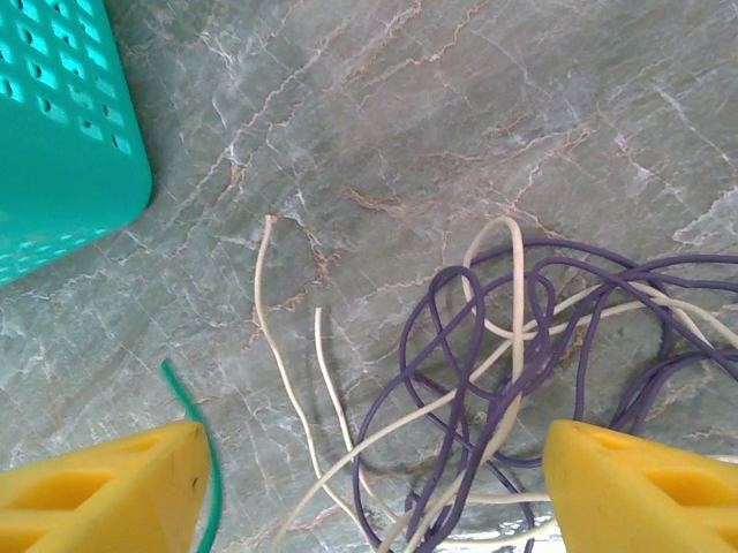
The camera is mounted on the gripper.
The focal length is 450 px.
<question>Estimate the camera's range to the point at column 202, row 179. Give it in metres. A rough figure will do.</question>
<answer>It's about 0.16 m away.</answer>
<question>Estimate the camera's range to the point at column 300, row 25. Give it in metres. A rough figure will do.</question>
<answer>It's about 0.15 m away.</answer>
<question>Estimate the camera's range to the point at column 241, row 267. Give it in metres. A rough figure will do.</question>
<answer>It's about 0.16 m away.</answer>
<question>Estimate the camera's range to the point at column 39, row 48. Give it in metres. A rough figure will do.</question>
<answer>It's about 0.12 m away.</answer>
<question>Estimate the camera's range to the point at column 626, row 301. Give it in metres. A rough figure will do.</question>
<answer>It's about 0.12 m away.</answer>
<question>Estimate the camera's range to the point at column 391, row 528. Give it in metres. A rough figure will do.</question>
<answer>It's about 0.14 m away.</answer>
